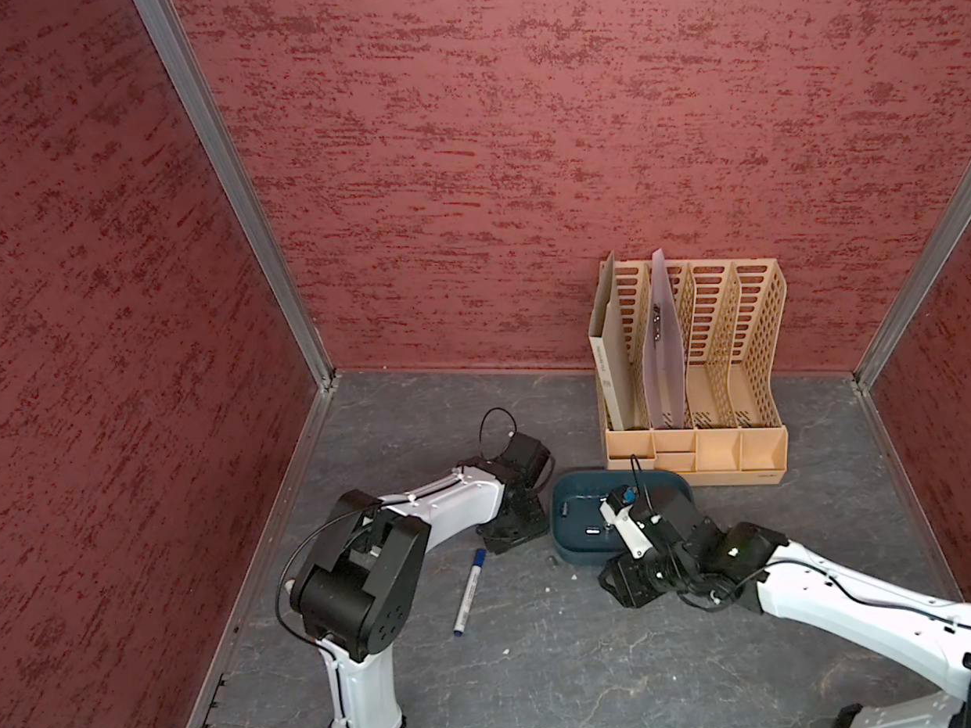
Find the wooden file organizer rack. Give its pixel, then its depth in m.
(735, 433), 1.032 m
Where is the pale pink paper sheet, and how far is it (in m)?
(663, 383), 1.212 m
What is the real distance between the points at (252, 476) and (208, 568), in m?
0.180
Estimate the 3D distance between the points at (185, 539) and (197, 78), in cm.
66.0
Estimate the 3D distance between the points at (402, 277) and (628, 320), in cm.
44.1
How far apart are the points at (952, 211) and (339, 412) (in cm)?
118.3
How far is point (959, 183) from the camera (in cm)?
93.0
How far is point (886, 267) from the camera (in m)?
1.072
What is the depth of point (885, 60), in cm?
79.8
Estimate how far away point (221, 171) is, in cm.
89.6
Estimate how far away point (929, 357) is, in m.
1.066
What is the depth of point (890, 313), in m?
1.134
